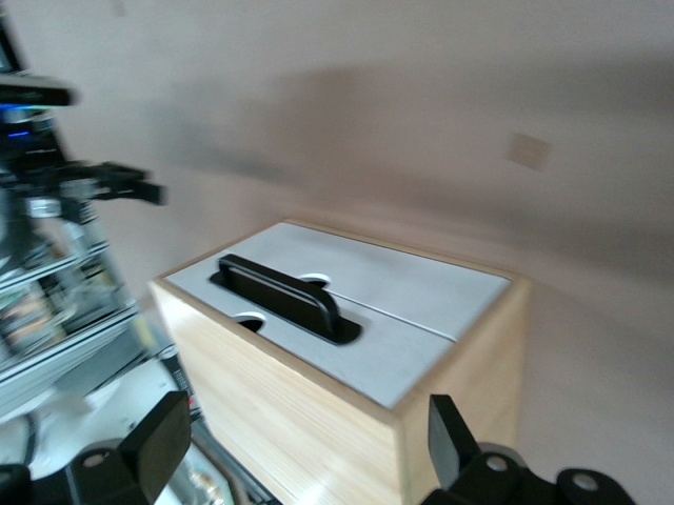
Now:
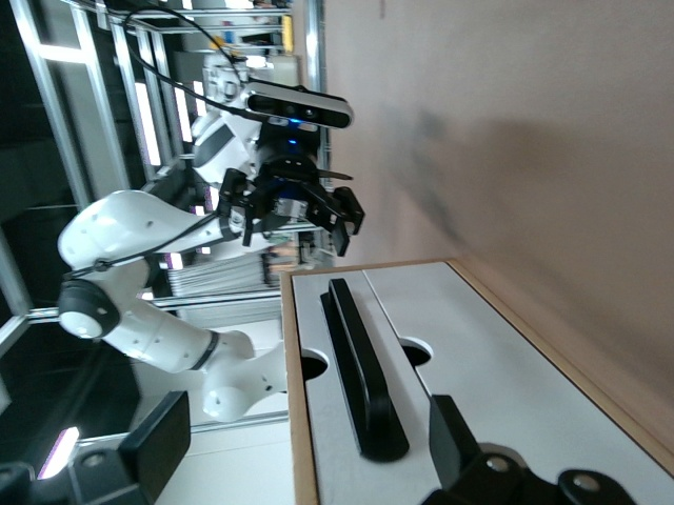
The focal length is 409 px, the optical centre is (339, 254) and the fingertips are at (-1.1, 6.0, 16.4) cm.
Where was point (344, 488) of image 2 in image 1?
[343, 365]
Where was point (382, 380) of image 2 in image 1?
[326, 293]
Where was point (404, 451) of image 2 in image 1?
[359, 329]
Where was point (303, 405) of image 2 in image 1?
[271, 344]
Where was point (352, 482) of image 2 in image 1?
[345, 360]
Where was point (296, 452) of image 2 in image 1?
[297, 368]
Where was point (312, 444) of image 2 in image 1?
[301, 359]
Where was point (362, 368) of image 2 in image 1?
[306, 293]
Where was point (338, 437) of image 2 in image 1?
[313, 346]
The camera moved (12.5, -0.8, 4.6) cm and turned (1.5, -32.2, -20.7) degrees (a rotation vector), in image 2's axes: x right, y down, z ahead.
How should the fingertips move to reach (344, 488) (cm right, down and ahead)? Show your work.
Match in image 1: (343, 365)
Lens distortion: small
Without the rotation = (343, 365) rotated by (-1.5, 32.2, 20.7) degrees = (544, 434)
Shift in x = 544 - 344 = 200 px
Pixels from centre = 544 - 339 = 205 px
Depth = (focal length * move right - pixels from centre * move ahead) / shift = (409 * 12.5 - 205 * 4.6) / 200 = (5112.5 - 943) / 200 = 4169.5 / 200 = 20.8 cm
Right of the camera = (x - centre x) * depth / focal length = (344 - 339) * 20.8 / 409 = 0.3 cm
Down from the camera = (y - centre y) * depth / focal length = (488 - 254) * 20.8 / 409 = 11.9 cm
Offset = (right, down, depth) - fingertips = (0.3, 11.9, 20.8) - (-1.1, 6.0, 16.4) = (1.4, 5.9, 4.4) cm
Between the fingers? no
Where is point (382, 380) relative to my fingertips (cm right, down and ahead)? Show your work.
Match in image 1: (326, 293)
Lens distortion: small
Without the rotation = (326, 293) rotated by (-1.5, 32.2, 20.7) degrees = (554, 348)
Shift in x = 554 - 382 = 172 px
Pixels from centre = 554 - 339 = 215 px
Depth = (focal length * move right - pixels from centre * move ahead) / shift = (409 * 12.5 - 215 * 4.6) / 172 = (5112.5 - 989) / 172 = 4123.5 / 172 = 24.0 cm
Right of the camera = (x - centre x) * depth / focal length = (382 - 339) * 24.0 / 409 = 2.5 cm
Down from the camera = (y - centre y) * depth / focal length = (380 - 254) * 24.0 / 409 = 7.4 cm
Offset = (right, down, depth) - fingertips = (2.5, 7.4, 24.0) - (-1.1, 6.0, 16.4) = (3.6, 1.4, 7.6) cm
Between the fingers? no
